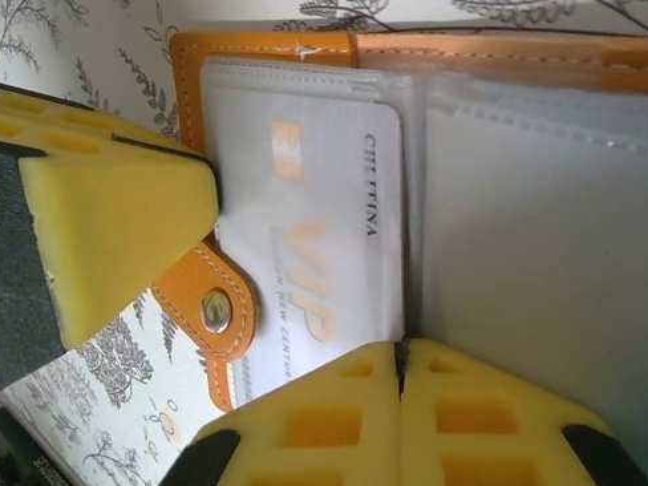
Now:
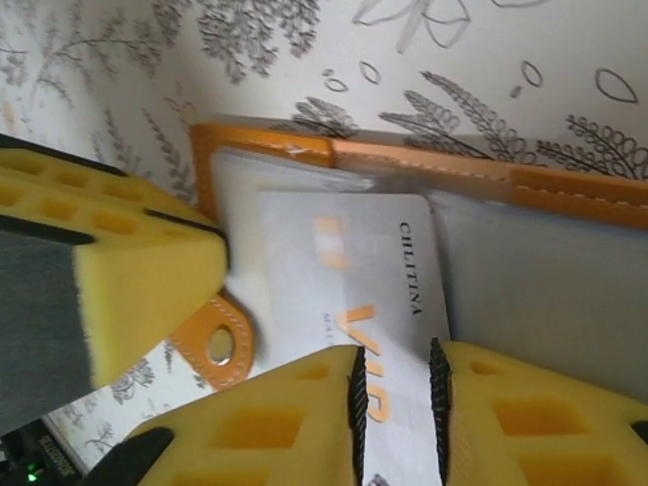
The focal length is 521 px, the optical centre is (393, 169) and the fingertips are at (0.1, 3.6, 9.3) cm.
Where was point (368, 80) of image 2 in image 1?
out of view
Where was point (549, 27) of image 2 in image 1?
out of view
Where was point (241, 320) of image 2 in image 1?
[239, 285]
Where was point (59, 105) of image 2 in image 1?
[24, 71]
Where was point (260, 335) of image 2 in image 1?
[262, 305]
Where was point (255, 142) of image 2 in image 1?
[253, 49]
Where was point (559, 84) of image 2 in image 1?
out of view
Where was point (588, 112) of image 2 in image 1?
out of view
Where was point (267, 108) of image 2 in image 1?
[268, 5]
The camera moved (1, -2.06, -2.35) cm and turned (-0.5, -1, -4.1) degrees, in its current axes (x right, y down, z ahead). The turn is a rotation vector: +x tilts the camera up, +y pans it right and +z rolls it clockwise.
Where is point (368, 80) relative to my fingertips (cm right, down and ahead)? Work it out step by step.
In image 1: out of view, so can't triangulate
Estimated depth ≈ 10.5 cm
Right of the camera = (x − centre x) × depth / focal length = (368 − 393) × 10.5 / 521 = -0.5 cm
Down from the camera = (y − centre y) × depth / focal length = (80 − 169) × 10.5 / 521 = -1.8 cm
Offset = (right, down, depth) − fingertips = (-0.5, -1.8, 10.5) − (0.1, 3.6, 9.3) = (-0.6, -5.4, 1.2) cm
Between the fingers? no
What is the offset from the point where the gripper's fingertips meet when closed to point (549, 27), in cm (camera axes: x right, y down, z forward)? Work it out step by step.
In image 1: out of view, so can't triangulate
Estimated depth ≈ 8.0 cm
Right of the camera = (x − centre x) × depth / focal length = (549 − 393) × 8.0 / 521 = 2.4 cm
Down from the camera = (y − centre y) × depth / focal length = (27 − 169) × 8.0 / 521 = -2.2 cm
Offset = (right, down, depth) − fingertips = (2.4, -2.2, 8.0) − (0.1, 3.6, 9.3) = (2.3, -5.8, -1.3) cm
Between the fingers? no
